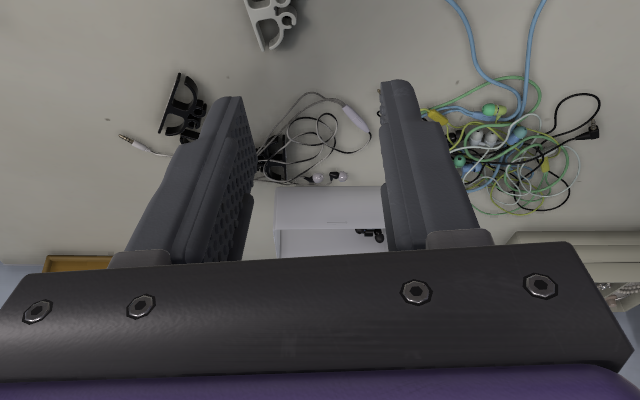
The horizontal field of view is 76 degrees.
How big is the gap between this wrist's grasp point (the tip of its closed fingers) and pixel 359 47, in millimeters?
199

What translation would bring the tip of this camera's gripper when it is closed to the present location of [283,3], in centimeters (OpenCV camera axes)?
(-2.3, -10.7, 13.3)

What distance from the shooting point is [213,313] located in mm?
63

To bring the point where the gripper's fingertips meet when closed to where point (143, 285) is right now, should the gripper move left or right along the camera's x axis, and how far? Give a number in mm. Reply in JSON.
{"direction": "left", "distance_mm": 28}

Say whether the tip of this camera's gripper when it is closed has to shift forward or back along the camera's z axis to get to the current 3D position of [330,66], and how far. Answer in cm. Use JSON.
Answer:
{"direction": "forward", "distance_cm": 18.8}

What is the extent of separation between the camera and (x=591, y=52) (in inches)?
13.15

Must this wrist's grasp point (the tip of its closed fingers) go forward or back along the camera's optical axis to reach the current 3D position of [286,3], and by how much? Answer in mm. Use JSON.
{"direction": "forward", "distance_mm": 132}

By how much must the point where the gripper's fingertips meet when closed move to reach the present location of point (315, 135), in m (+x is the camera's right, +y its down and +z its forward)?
(-0.003, -0.035, 0.254)

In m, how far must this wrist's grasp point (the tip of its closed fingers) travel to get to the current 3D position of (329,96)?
0.223

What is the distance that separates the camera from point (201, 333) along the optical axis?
2.39 inches

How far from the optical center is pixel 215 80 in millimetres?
347

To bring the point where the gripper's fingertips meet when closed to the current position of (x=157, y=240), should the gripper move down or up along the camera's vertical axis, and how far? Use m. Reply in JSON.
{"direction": "down", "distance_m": 0.037}

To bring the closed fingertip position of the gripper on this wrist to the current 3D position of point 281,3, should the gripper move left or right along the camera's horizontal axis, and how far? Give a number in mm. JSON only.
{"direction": "left", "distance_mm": 25}

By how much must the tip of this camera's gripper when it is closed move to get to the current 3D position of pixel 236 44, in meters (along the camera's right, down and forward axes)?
(-0.063, -0.092, 0.169)

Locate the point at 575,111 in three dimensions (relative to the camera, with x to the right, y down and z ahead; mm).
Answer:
(240, -83, 387)

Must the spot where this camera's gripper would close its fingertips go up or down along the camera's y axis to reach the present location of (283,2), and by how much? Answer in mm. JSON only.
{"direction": "up", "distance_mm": 108}

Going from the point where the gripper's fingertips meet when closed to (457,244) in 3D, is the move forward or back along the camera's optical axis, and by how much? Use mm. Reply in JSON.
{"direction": "back", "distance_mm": 72}
